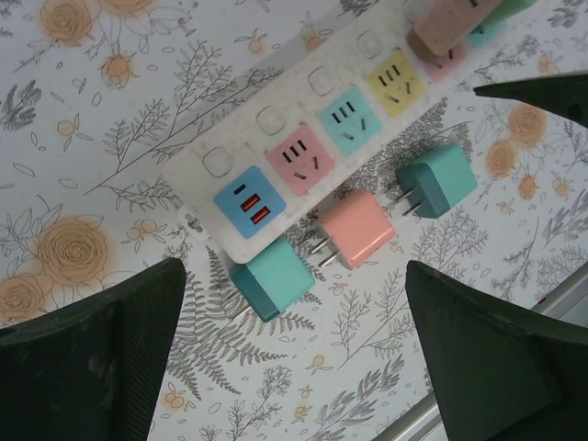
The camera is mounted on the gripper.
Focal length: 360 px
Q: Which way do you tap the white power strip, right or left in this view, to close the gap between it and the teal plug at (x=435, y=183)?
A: right
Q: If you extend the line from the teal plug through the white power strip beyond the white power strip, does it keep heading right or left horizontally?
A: left
